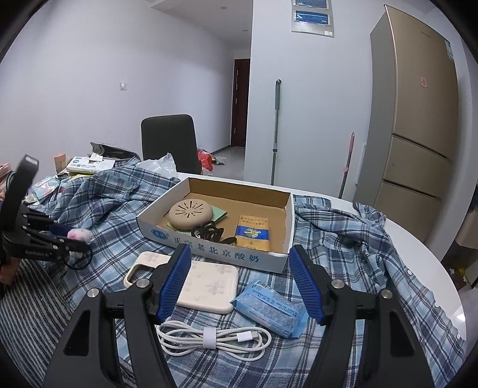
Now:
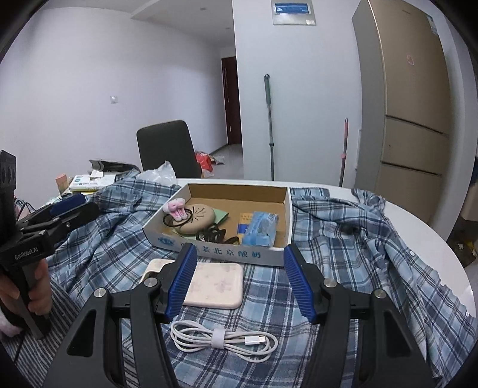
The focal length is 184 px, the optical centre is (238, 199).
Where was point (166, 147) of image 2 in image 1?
[170, 140]
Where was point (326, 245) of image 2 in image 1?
[326, 256]
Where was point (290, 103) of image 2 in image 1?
[298, 111]
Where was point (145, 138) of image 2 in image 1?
[149, 129]
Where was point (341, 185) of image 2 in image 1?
[341, 198]
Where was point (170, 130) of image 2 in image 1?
[176, 123]
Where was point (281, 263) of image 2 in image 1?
[279, 269]
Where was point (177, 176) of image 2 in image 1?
[177, 170]
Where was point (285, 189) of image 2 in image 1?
[288, 194]
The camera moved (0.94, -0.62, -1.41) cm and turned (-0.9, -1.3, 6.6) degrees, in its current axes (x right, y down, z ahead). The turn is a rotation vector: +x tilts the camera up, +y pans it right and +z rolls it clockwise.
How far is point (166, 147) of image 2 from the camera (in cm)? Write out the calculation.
In image 1: (170, 140)
Lens distortion: too large to triangulate
Depth by eye ≈ 107.7 cm
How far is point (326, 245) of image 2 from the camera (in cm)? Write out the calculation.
In image 1: (326, 256)
Lens distortion: too large to triangulate
Depth by eye ≈ 26.2 cm
